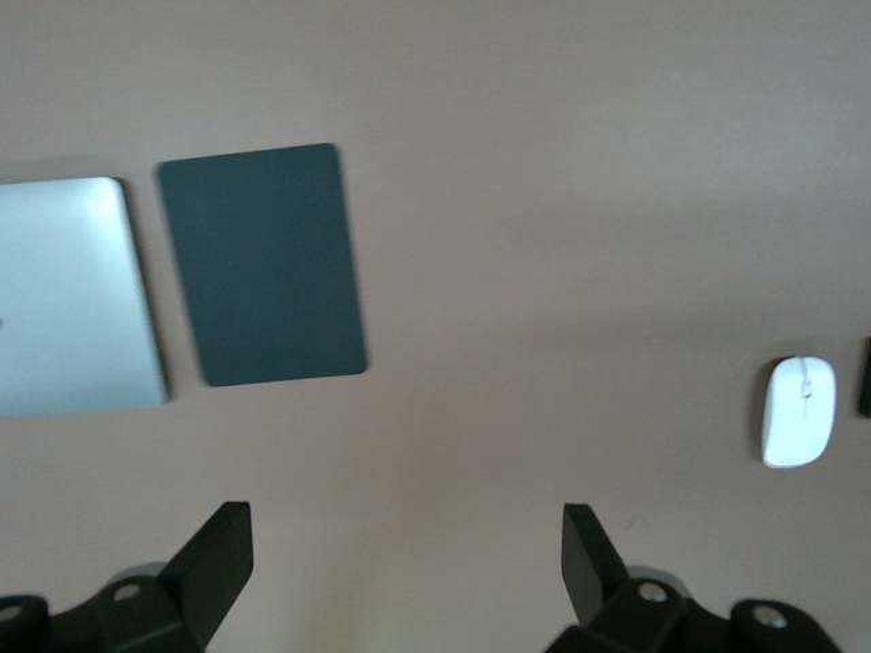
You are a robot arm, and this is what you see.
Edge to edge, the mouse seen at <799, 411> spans 6.4 cm.
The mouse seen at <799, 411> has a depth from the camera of 48.6 cm.
